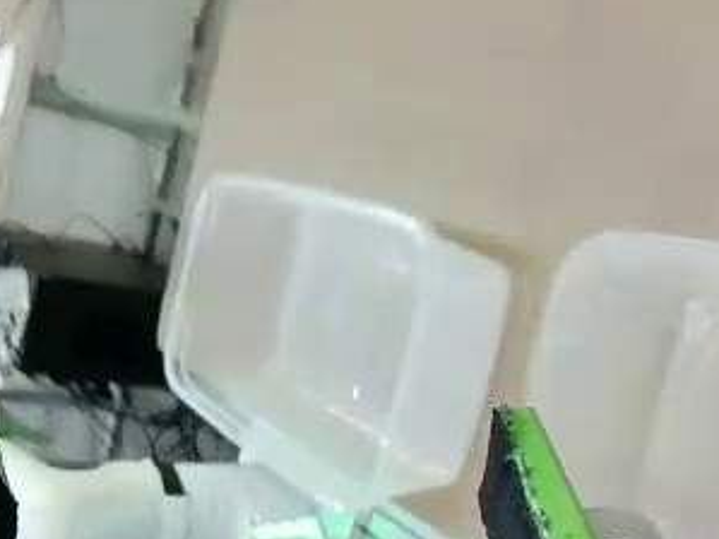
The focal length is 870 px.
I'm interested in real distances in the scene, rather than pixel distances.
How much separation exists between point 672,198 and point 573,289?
111 millimetres

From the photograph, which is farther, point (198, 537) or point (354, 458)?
point (198, 537)

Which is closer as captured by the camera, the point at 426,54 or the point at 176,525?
the point at 426,54

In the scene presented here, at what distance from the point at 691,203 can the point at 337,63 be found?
0.421 meters

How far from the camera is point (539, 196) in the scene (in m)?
0.612

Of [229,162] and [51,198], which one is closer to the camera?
[229,162]

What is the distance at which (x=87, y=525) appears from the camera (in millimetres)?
787

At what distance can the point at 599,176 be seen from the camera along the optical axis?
573 mm

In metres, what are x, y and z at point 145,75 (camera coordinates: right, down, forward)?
(-0.849, -0.780, 3.366)

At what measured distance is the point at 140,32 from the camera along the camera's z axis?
3.328 meters

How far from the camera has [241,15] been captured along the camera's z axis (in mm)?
997

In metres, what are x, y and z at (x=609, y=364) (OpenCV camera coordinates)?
(0.162, 0.061, 0.546)

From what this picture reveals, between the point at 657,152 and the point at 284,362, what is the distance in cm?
42.4

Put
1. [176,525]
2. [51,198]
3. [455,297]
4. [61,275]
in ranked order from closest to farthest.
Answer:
1. [455,297]
2. [176,525]
3. [61,275]
4. [51,198]

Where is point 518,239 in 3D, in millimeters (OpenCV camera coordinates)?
(115, -21, 623)

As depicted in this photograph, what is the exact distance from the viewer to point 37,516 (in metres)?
0.759

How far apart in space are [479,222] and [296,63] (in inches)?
13.02

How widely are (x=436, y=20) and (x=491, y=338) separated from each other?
0.920 ft

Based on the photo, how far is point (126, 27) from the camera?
329.2cm

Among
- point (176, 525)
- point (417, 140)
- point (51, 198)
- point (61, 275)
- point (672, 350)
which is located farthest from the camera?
point (51, 198)

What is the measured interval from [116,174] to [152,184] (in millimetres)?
141

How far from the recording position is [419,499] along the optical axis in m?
0.661

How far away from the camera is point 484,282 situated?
0.625 m
